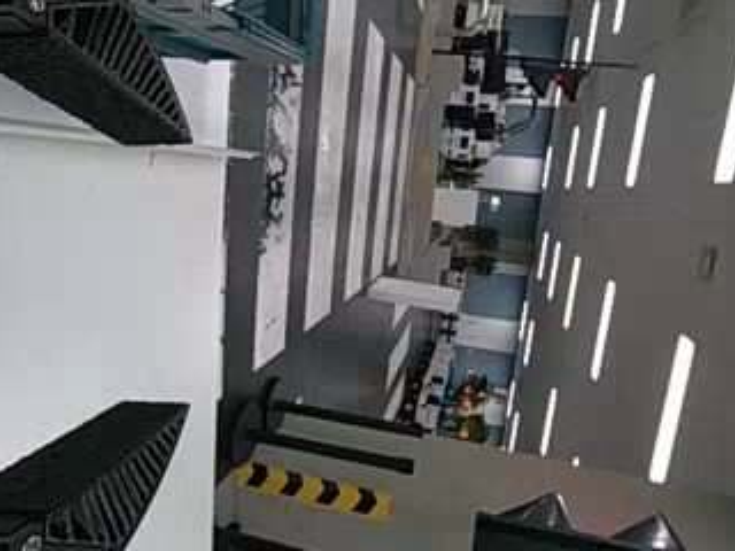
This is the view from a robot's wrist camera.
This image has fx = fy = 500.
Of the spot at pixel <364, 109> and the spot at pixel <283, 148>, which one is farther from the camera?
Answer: spot at pixel <364, 109>
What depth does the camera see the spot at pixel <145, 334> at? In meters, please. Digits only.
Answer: 0.50
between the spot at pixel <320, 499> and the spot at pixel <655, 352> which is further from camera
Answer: spot at pixel <655, 352>
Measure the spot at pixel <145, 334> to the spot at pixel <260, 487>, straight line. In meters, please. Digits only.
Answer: 2.27
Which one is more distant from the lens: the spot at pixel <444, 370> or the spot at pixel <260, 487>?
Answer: spot at pixel <444, 370>
